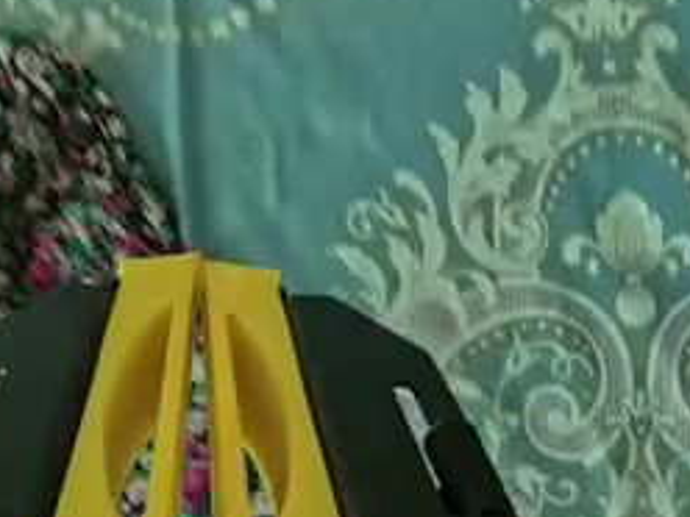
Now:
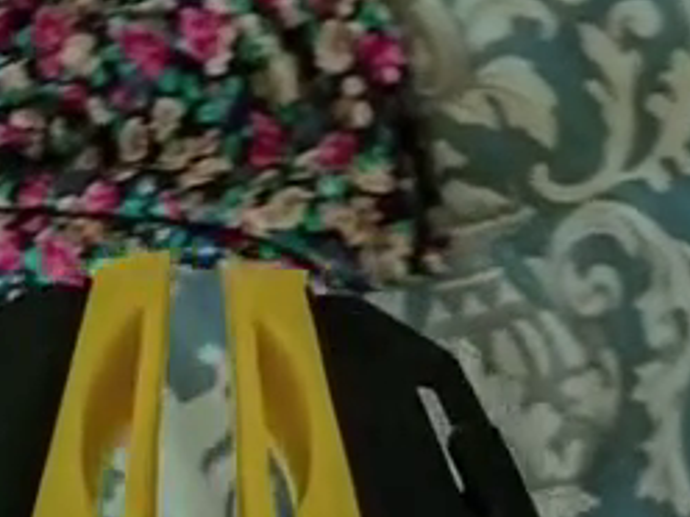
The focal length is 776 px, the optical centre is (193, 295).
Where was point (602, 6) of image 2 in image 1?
out of view
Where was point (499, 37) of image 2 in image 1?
out of view
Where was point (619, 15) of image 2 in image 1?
out of view
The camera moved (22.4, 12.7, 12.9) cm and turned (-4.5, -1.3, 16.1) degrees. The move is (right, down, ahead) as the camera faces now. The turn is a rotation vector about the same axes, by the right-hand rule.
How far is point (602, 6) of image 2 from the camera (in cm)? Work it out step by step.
Same point in image 1: out of view, so can't triangulate
Depth ~ 23.7 cm
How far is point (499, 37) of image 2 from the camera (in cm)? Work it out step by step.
Same point in image 1: out of view, so can't triangulate
Depth ~ 25.2 cm
